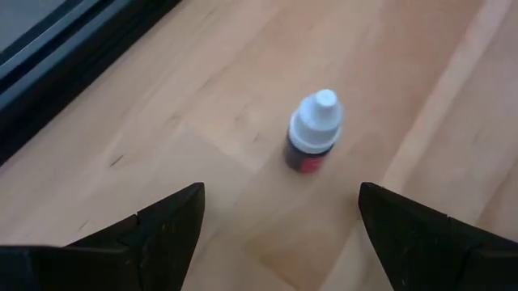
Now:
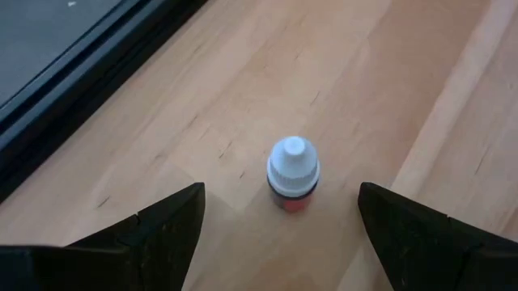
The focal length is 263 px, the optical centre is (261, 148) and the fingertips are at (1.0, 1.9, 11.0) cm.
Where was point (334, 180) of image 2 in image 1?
[345, 145]
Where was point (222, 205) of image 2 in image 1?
[237, 166]
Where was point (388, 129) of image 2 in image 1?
[395, 102]
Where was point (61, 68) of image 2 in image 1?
[57, 33]
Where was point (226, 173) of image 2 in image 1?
[240, 135]
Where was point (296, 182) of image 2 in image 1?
[318, 137]
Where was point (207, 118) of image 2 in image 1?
[220, 83]
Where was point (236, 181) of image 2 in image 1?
[251, 144]
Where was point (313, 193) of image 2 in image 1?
[329, 154]
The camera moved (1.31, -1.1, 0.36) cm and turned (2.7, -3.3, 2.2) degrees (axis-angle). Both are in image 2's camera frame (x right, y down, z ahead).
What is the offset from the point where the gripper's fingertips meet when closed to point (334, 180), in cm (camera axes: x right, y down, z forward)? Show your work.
Same point in image 1: (345, 145)
Lens distortion: small
With the camera's turn undone = (345, 145) rotated by (-2.7, 3.3, -2.2) degrees = (362, 154)
Parallax in x = 362 - 334 = 28 px
Pixels from centre = 362 - 261 = 101 px
Depth = (focal length * move right - pixels from centre * move ahead) / parallax = (263 * 1.31 - 101 * 0.36) / 28 = (344.53 - 36.36) / 28 = 308.17 / 28 = 11.0 cm
Right of the camera = (x - centre x) * depth / focal length = (334 - 261) * 11.0 / 263 = 3.1 cm
Down from the camera = (y - centre y) * depth / focal length = (180 - 148) * 11.0 / 263 = 1.3 cm
From the fingertips = (right, down, depth) - fingertips = (3.1, 1.3, 11.0) - (1.0, 1.9, 11.0) = (2.1, -0.6, 0.0) cm
Between the fingers? maybe
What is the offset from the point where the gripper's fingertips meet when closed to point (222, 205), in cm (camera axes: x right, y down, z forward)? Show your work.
Same point in image 1: (237, 166)
Lens distortion: small
With the camera's turn undone = (237, 166) rotated by (-2.7, 3.3, -2.2) degrees = (253, 179)
Parallax in x = 253 - 222 = 31 px
Pixels from centre = 253 - 261 = -8 px
Depth = (focal length * move right - pixels from centre * move ahead) / parallax = (263 * 1.31 - (-8) * 0.36) / 31 = (344.53 - (-2.88)) / 31 = 347.41 / 31 = 11.2 cm
Right of the camera = (x - centre x) * depth / focal length = (222 - 261) * 11.2 / 263 = -1.7 cm
Down from the camera = (y - centre y) * depth / focal length = (205 - 148) * 11.2 / 263 = 2.4 cm
From the fingertips = (right, down, depth) - fingertips = (-1.7, 2.4, 11.2) - (1.0, 1.9, 11.0) = (-2.7, 0.5, 0.2) cm
Between the fingers? maybe
